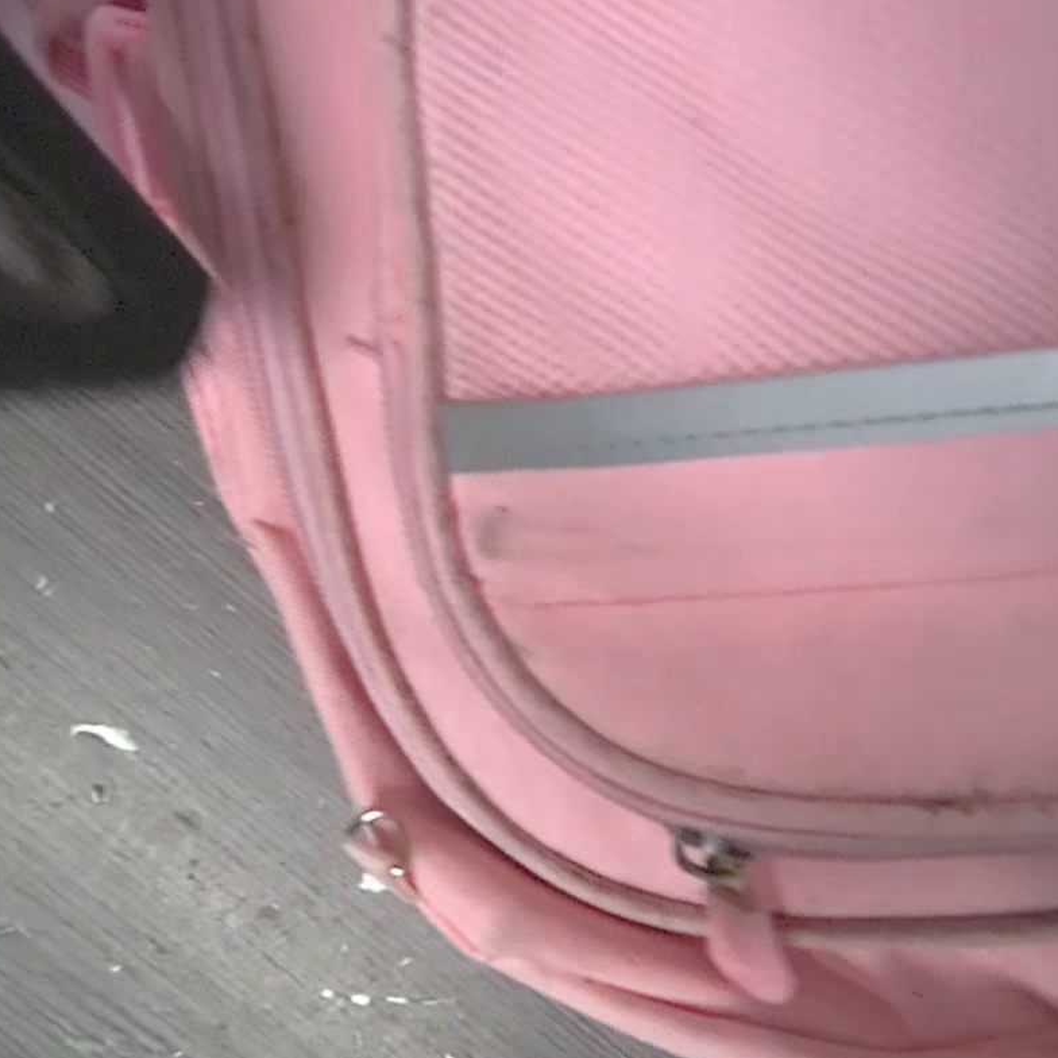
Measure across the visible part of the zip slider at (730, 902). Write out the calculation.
Physical size ~ 2.7 cm
Edge pixels: (705, 833), (766, 1003)
Apparent size = sqrt((766 - 705)**2 + (1003 - 833)**2) = 181 px
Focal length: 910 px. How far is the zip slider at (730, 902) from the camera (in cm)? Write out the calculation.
Depth = focal length * physical size / apparent size = 910 * 2.7 / 181 = 13.6 cm
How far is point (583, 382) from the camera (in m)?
0.13
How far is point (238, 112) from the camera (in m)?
0.14
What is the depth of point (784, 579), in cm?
12.9
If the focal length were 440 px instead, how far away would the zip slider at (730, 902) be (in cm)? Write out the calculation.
Depth = focal length * physical size / apparent size = 440 * 2.7 / 181 = 6.6 cm
